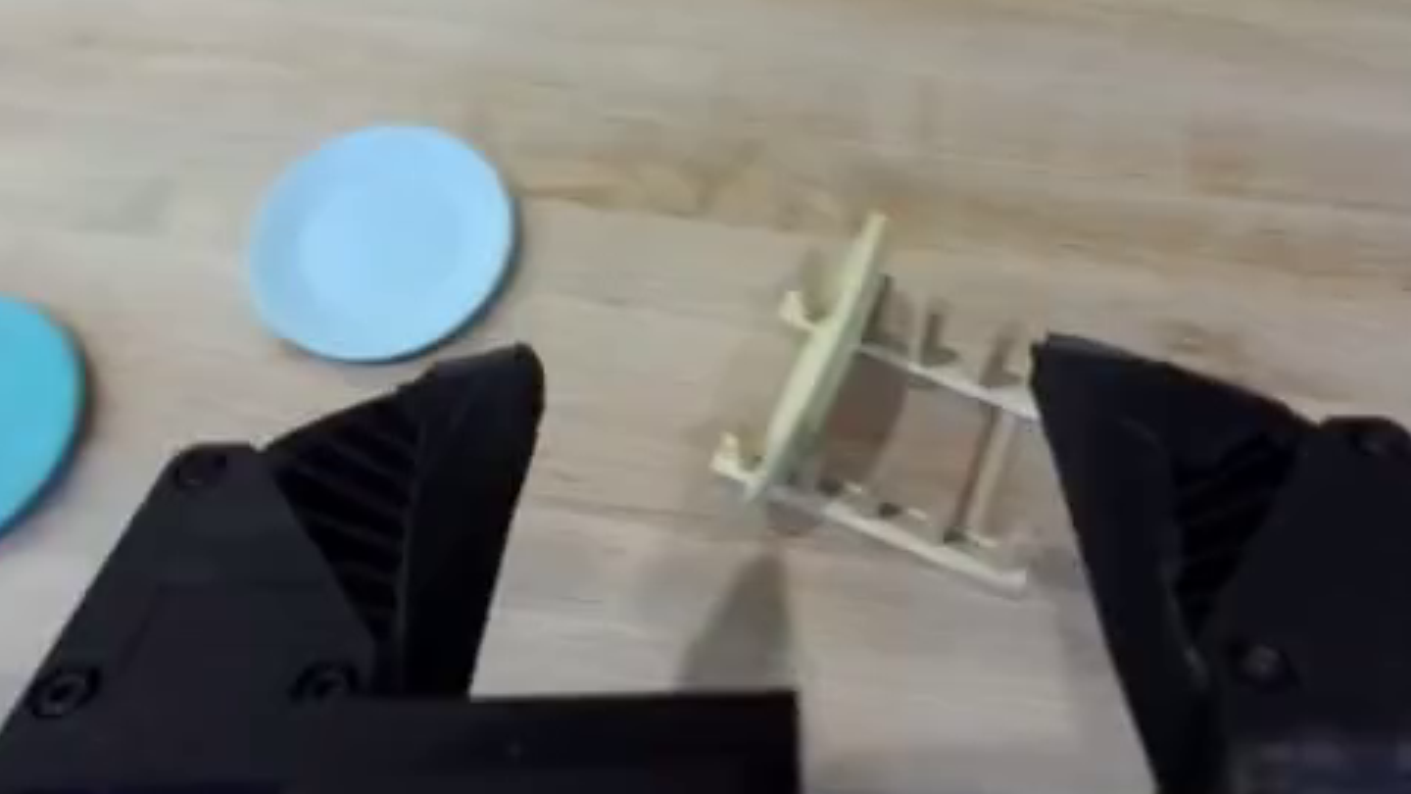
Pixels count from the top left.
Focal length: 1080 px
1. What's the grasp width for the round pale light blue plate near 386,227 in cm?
11.5 cm
